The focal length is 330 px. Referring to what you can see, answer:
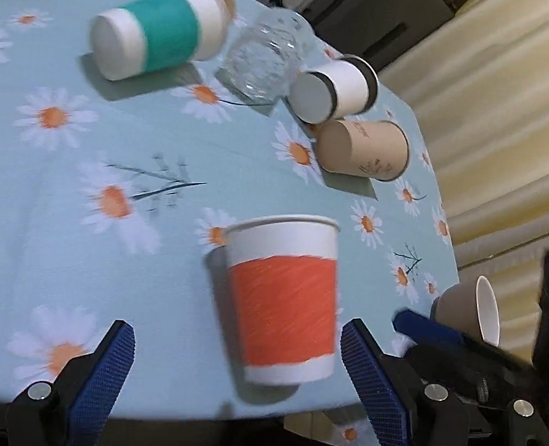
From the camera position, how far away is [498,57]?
0.843 metres

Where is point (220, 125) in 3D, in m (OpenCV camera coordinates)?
(-0.044, -0.081, 0.267)

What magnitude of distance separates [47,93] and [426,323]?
31.2 centimetres

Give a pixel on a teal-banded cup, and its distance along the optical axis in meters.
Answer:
[158, 33], 0.193 meters

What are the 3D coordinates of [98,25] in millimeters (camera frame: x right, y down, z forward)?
(-118, -141, 179)

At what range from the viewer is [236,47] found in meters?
0.270

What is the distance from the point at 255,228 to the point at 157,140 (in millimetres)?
105

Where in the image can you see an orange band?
(282, 300)

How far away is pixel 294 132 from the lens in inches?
12.89

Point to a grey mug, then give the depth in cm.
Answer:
[467, 311], 32.3 cm

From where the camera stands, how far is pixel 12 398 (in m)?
0.110

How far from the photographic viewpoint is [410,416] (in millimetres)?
69

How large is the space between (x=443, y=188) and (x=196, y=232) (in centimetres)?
103.1

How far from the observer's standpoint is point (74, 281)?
0.509ft

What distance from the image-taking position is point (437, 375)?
121 mm

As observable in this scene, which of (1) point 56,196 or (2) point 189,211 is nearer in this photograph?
(1) point 56,196

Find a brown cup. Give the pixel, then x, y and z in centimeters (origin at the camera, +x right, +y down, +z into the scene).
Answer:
(365, 146), at (8.7, -7.2, 30.2)

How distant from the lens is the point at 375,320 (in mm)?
300

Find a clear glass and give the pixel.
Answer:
[265, 60]

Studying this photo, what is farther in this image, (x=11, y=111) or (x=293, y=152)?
(x=293, y=152)

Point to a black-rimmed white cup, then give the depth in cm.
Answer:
[335,92], 30.8 cm

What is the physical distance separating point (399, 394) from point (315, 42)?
1.655 feet

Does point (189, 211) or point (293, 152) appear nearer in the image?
point (189, 211)
